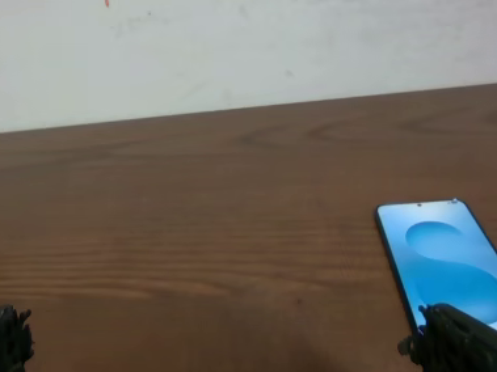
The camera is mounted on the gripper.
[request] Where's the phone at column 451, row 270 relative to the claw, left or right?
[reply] right
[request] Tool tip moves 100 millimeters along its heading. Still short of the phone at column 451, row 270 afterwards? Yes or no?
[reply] yes
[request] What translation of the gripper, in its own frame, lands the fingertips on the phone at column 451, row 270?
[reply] right: 166 millimeters; down: 117 millimeters; forward: 169 millimeters
